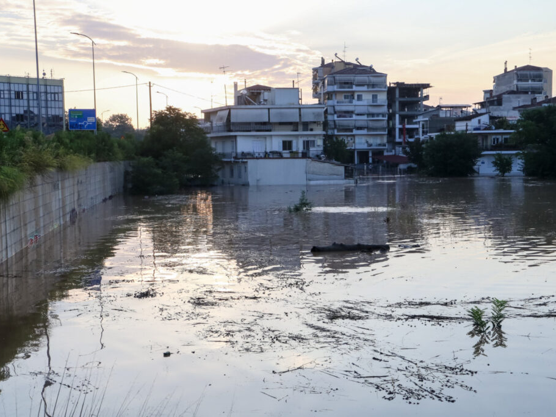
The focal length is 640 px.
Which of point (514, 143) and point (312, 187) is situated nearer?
point (312, 187)

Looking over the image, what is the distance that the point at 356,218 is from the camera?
88.5 ft

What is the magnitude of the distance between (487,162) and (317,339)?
75418 millimetres

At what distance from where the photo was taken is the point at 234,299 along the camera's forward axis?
11.4 metres

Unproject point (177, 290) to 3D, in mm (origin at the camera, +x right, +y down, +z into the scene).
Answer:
(-1936, 1585, 12300)

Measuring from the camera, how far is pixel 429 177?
73.1 meters

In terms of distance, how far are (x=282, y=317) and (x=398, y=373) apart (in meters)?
2.92

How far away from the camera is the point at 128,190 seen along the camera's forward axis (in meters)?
49.7

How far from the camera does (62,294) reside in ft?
40.1

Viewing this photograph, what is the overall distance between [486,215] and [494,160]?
5323 cm

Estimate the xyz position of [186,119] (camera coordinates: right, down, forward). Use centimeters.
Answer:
(-860, -838, 6012)

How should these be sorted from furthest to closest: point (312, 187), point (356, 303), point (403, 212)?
point (312, 187) > point (403, 212) > point (356, 303)

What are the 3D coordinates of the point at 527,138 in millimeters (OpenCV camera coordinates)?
(25211, -7044, 64148)

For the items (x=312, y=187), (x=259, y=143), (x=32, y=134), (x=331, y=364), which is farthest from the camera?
(x=259, y=143)

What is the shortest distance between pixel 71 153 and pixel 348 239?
13.2 m

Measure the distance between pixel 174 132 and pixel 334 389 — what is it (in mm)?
53677

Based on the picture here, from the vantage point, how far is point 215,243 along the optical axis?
19.5 meters

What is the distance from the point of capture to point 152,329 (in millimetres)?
9501

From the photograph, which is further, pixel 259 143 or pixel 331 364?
pixel 259 143

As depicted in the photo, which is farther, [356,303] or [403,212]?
[403,212]

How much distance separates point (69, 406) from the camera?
21.8 ft

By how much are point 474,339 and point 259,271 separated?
637cm

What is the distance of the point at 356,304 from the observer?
10815mm
